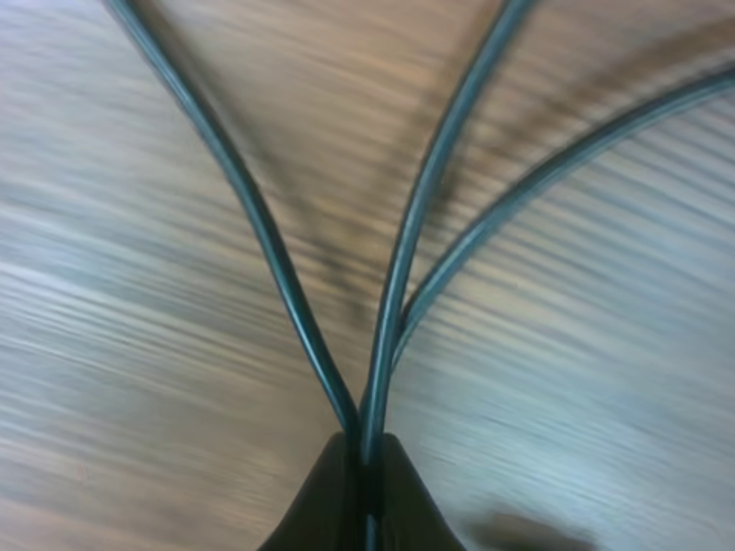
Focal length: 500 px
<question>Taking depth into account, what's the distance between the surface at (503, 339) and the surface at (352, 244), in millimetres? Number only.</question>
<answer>34</answer>
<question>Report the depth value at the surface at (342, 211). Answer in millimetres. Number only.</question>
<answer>84</answer>
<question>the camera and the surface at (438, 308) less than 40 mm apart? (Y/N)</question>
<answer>N</answer>
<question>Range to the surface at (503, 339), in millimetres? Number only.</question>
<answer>95</answer>
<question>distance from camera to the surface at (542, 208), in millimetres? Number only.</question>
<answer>83</answer>
